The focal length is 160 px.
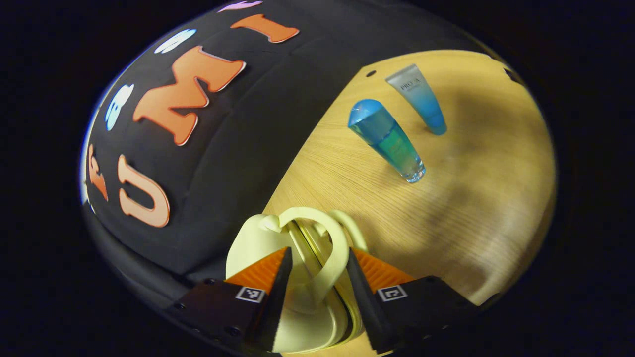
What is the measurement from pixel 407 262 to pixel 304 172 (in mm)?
396

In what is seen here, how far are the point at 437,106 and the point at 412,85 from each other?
5.6 cm

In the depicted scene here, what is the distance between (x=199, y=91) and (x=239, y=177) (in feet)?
1.341

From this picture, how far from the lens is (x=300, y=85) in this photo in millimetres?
521

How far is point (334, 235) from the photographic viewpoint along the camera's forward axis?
130 millimetres

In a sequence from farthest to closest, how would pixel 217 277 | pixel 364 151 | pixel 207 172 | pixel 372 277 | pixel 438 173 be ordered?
1. pixel 217 277
2. pixel 207 172
3. pixel 364 151
4. pixel 438 173
5. pixel 372 277

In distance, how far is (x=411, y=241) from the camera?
16.1 cm

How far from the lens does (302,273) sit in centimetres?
12.9

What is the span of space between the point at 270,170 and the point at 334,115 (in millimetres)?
344

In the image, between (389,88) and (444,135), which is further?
(389,88)

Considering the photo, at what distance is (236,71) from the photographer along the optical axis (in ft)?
1.234

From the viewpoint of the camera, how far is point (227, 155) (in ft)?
1.654

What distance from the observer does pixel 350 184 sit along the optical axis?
30.0 centimetres

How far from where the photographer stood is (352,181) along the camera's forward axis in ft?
0.985

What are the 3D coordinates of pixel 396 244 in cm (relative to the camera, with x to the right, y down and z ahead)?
(10.4, 9.3, 17.5)

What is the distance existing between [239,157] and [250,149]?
5.4 centimetres

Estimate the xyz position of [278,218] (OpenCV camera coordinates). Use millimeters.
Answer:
(-49, 53, 190)

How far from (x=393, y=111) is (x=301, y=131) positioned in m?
0.403

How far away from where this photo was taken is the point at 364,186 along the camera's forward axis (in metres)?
0.268

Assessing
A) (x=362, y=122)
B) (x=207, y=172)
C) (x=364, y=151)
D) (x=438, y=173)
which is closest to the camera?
(x=362, y=122)

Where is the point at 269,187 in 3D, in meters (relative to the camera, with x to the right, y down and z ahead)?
(-0.203, 0.027, 0.645)

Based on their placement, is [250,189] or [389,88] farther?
[250,189]

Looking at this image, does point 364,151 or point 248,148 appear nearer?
point 364,151
